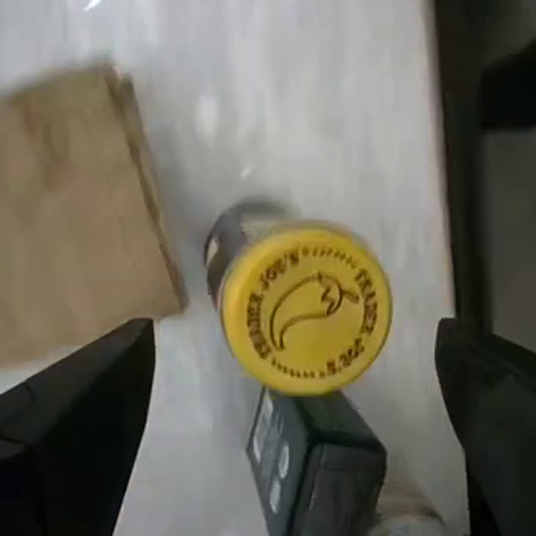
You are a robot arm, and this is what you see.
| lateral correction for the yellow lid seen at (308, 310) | Right: 0.6 cm |
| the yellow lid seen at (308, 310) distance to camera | 15.4 cm |
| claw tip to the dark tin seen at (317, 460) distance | 9.9 cm |
